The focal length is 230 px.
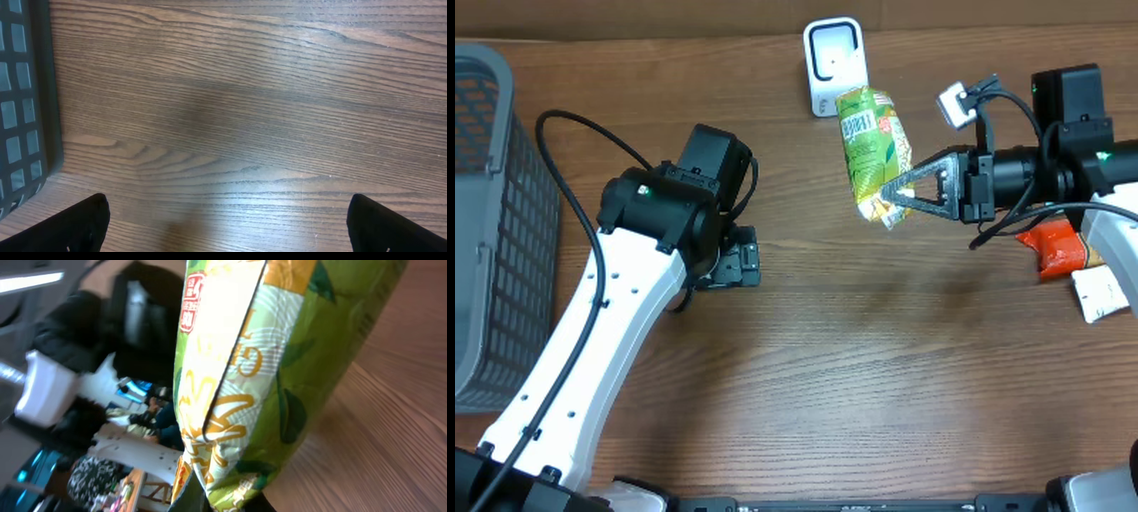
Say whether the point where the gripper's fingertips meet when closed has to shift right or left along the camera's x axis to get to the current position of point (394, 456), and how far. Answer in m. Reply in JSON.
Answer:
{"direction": "right", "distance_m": 0.242}

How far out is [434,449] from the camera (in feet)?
0.92

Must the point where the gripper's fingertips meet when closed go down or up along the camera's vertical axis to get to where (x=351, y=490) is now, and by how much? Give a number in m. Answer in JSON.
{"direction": "down", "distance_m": 0.124}

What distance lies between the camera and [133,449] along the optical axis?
438 millimetres

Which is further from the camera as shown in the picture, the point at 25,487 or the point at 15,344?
the point at 25,487

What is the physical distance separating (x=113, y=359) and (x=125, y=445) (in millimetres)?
243

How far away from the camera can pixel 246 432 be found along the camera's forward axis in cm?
6.7

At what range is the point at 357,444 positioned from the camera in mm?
369

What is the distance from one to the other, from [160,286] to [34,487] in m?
4.40

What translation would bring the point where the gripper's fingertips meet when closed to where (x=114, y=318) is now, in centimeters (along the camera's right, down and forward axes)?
(-10.0, -9.7, 11.7)

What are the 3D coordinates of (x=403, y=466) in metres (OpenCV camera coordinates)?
(0.243, 0.109, 0.298)

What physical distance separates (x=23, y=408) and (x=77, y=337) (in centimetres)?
21.7

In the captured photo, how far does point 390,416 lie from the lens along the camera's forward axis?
1.132 ft

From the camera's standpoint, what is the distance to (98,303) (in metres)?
0.25

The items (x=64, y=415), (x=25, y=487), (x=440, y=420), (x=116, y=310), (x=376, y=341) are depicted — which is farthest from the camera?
(x=25, y=487)

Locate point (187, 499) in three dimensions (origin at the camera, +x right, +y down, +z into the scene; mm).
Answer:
(-9, 30, 60)

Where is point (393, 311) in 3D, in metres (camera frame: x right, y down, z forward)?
(0.337, -0.144, 0.439)

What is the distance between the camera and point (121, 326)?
0.21 meters

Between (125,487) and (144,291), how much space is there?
1.88 m

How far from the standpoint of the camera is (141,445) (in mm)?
447

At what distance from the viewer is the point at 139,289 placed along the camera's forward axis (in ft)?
0.61

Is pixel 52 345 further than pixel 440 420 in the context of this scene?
No

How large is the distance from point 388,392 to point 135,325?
392 millimetres

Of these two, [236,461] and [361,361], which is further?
[361,361]

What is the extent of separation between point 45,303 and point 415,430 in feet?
12.23

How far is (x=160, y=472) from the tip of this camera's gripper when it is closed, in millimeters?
406

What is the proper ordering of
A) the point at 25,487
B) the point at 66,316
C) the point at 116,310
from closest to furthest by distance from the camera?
the point at 116,310 < the point at 66,316 < the point at 25,487
